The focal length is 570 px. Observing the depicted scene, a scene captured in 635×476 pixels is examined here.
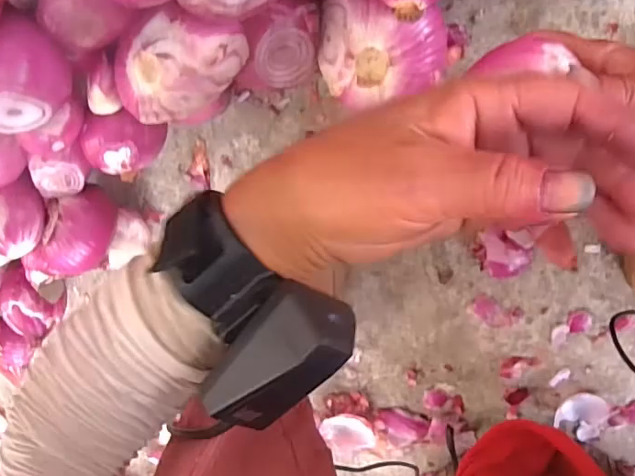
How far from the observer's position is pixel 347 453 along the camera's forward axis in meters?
0.649

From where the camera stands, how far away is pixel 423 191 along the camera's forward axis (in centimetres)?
17.3

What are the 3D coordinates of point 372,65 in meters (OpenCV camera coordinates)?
(0.035, -0.120, 0.383)

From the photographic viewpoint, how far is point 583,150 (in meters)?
0.196

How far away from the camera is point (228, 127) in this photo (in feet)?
1.664

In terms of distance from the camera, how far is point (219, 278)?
0.223 meters

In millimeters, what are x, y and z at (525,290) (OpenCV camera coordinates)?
(197, 52, 512)

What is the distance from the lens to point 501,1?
406 mm

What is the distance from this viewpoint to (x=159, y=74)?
34.7 centimetres

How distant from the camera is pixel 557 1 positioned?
0.394 metres

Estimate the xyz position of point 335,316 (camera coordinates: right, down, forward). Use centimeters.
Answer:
(0.6, 2.8, 20.6)

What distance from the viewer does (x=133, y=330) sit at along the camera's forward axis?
230 mm
